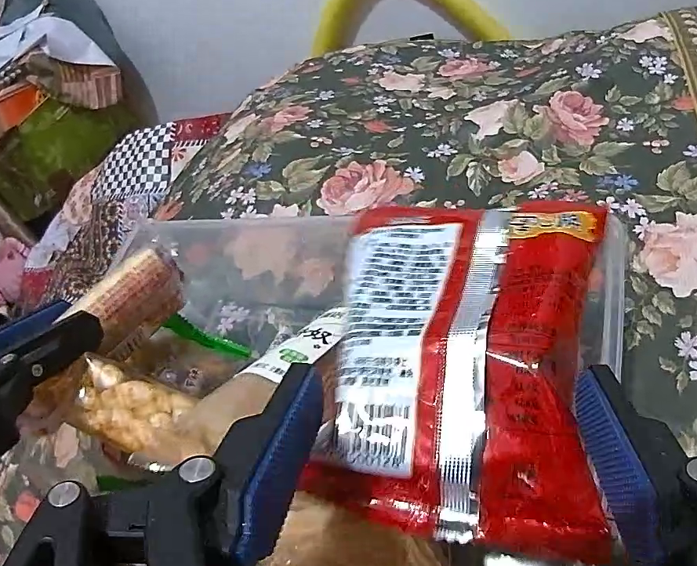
Where along the depth axis is the point at 56,265, counting from the camera? Round it.
approximately 32 inches
Where along the depth axis is the point at 48,164, counting from the camera? Round it.
approximately 48 inches
Where along the depth axis is the point at 422,313, counting from the camera? Round it.
approximately 5 inches
